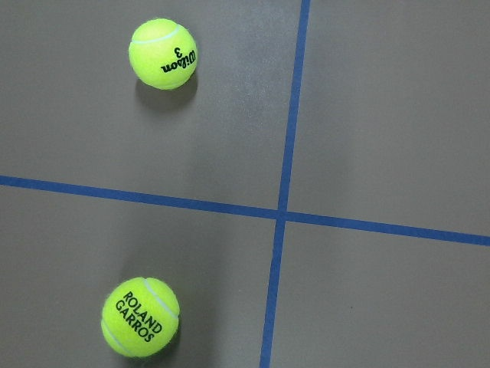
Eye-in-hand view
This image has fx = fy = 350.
I'd like to know the width of the Wilson tennis ball at (x=162, y=51).
A) 9.7 centimetres B) 6.7 centimetres C) 14.2 centimetres D) 20.6 centimetres
Answer: B
